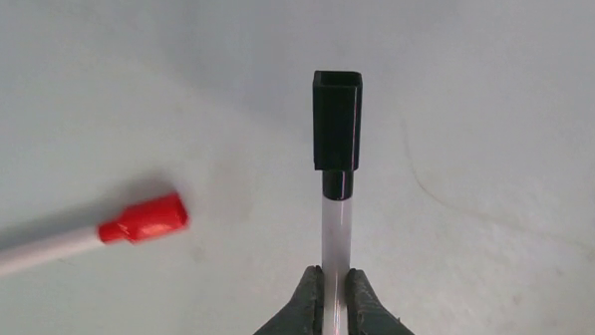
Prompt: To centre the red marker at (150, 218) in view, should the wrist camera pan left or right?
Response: left

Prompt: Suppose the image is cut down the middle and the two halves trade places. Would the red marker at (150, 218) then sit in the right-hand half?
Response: yes

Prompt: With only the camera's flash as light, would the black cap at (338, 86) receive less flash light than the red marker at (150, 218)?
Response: no

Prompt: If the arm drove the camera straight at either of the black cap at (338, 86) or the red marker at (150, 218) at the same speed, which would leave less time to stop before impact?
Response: the black cap

